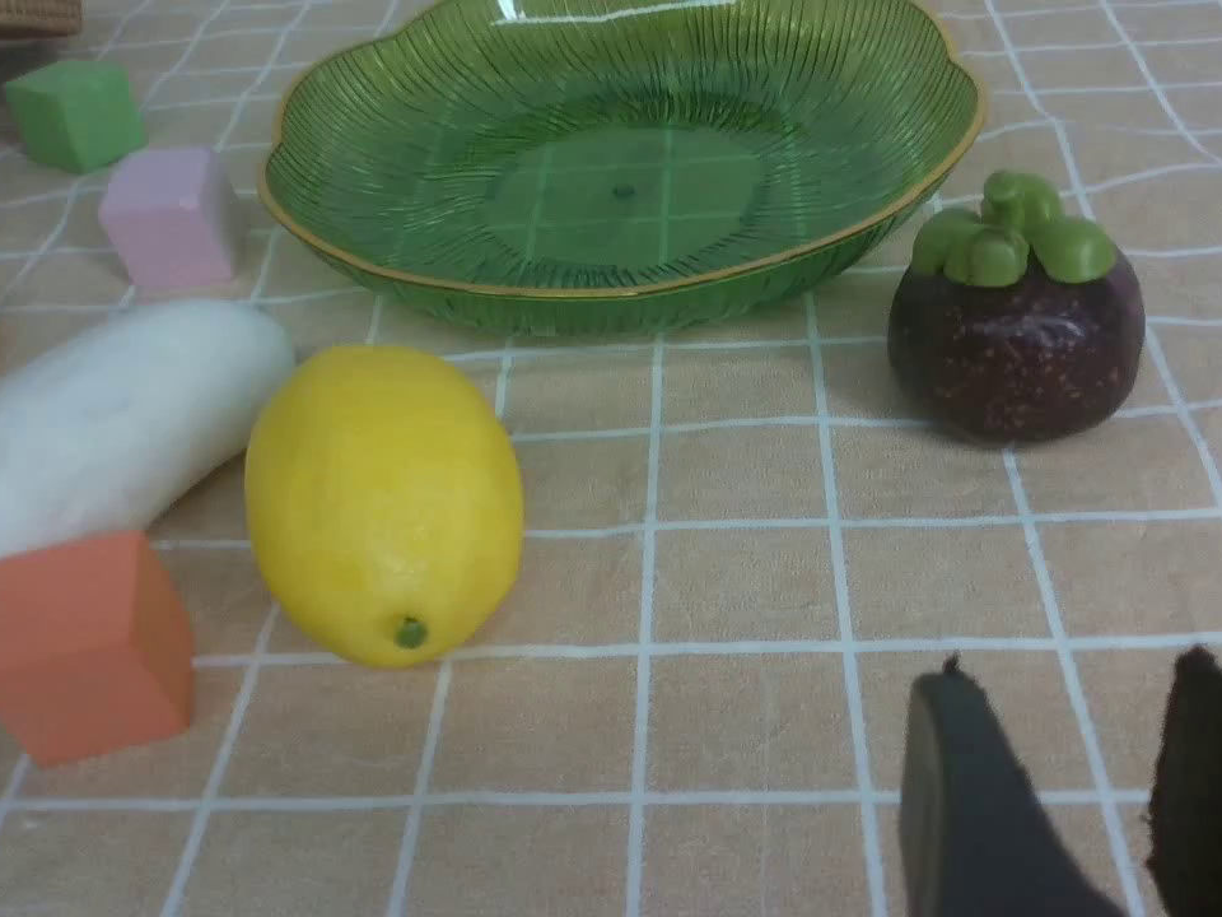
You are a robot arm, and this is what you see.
At what distance from the camera does the mangosteen located at x=1016, y=336 appear? (in cm) Number only. -> 28.1
the mangosteen located at x=1016, y=336 how wide
(in cm) Number only. -> 6.7
